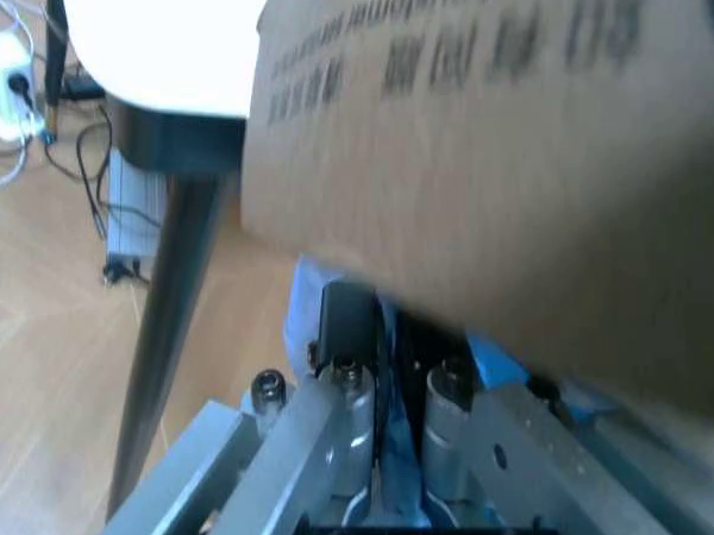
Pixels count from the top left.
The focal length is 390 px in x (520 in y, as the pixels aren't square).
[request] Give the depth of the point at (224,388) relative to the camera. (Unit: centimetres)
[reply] 91.0 cm
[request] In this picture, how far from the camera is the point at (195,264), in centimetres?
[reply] 34.7 cm
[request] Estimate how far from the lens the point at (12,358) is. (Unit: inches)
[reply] 28.6 in
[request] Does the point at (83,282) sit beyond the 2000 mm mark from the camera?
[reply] no
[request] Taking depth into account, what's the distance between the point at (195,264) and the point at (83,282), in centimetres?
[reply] 69.0 cm
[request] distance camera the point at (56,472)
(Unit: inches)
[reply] 27.0 in
